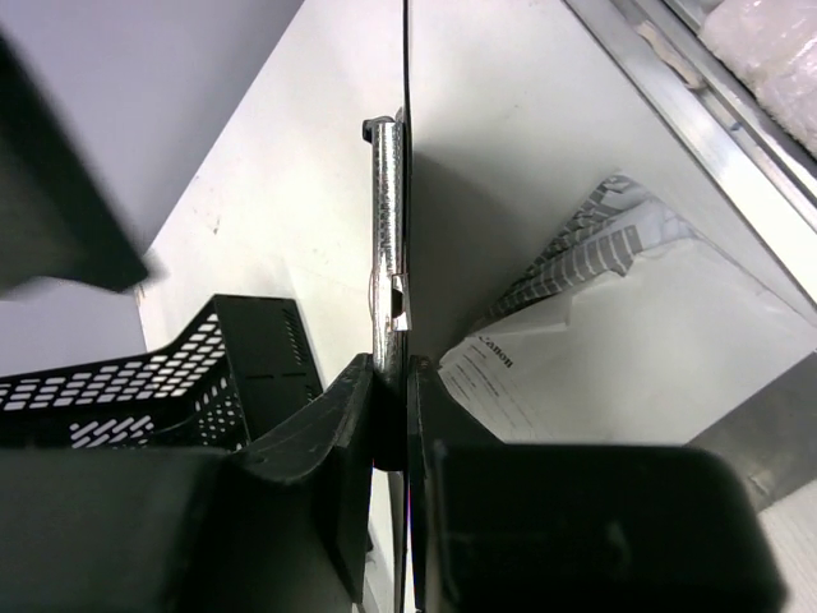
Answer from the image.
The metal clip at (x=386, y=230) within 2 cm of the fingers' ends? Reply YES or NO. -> NO
